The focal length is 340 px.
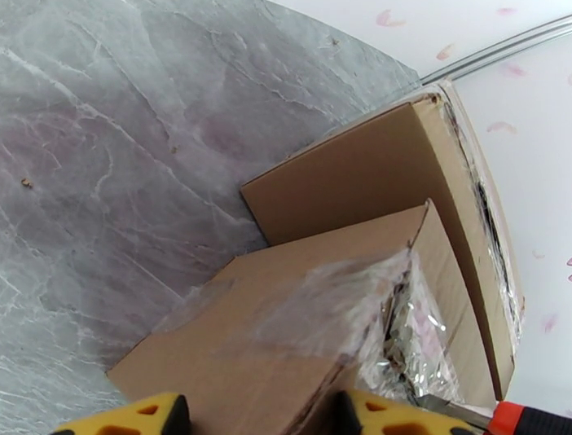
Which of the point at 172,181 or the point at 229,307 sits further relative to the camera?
the point at 172,181

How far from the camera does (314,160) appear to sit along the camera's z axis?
0.222 m

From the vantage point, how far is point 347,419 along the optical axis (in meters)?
0.073

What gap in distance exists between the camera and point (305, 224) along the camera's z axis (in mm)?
245

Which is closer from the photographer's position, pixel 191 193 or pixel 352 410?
pixel 352 410

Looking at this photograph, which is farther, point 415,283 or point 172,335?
point 172,335

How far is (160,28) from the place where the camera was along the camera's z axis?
0.266 metres

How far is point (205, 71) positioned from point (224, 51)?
4.0 cm

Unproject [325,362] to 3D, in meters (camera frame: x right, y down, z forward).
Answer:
(0.011, 0.040, 0.089)

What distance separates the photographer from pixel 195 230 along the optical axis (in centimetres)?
24.6

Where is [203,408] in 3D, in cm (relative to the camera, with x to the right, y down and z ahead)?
(-2.6, 6.1, 9.6)

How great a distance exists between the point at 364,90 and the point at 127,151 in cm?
37.8

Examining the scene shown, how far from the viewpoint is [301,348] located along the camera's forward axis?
0.335 ft

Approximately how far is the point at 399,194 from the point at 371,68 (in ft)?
1.410

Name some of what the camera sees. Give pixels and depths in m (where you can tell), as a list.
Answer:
- red-handled cutter (544,430)
- marble tabletop (68,145): 0.193 m
- express box (271,349): 0.112 m

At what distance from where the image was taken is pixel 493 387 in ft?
0.608

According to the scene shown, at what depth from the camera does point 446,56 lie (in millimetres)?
647

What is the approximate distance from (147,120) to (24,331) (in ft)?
0.575
